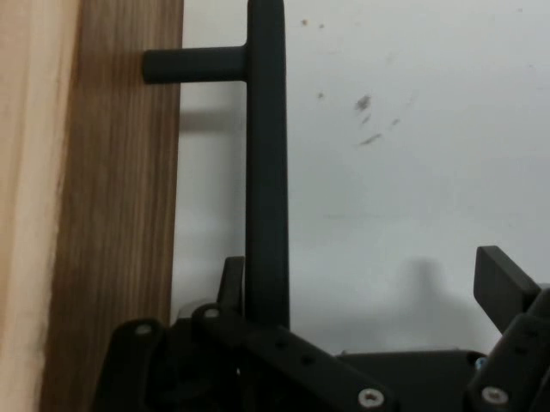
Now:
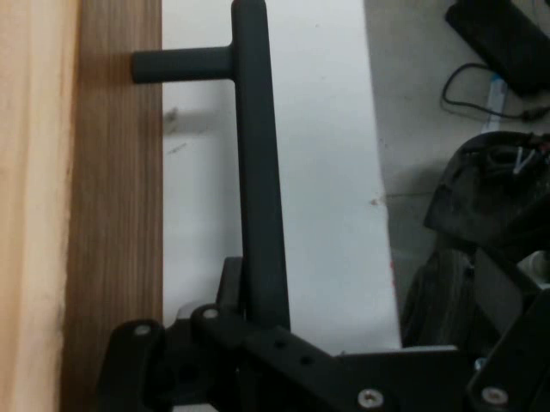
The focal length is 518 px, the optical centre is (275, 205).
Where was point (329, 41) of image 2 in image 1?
[536, 33]
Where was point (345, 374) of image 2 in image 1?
on the gripper
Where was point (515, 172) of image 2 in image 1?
out of view
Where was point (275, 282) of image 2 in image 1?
moved
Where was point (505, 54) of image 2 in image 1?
out of view
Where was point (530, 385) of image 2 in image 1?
on the gripper
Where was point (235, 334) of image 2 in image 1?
on the gripper
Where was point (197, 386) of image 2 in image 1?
moved
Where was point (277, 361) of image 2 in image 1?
on the gripper
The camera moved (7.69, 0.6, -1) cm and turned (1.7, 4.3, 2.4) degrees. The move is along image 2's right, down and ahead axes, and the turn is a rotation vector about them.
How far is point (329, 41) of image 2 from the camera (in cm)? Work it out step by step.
In image 1: (536, 33)
Lens distortion: small
With the camera's turn undone = (536, 33) rotated by (-1.7, -4.3, -2.4) degrees = (480, 46)
Parallax in x = 480 − 329 = 151 px
Pixels from centre = 480 − 275 = 205 px
Depth = (focal length × move right − pixels from centre × move ahead) ÷ parallax = (518 × 7.69 − 205 × (-1)) ÷ 151 = (3983.42 − (-205)) ÷ 151 = 4188.42 ÷ 151 = 27.7 cm
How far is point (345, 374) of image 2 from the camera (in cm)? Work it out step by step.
In image 1: it moves with the camera, so can't triangulate
Depth by eye ≈ 10.1 cm
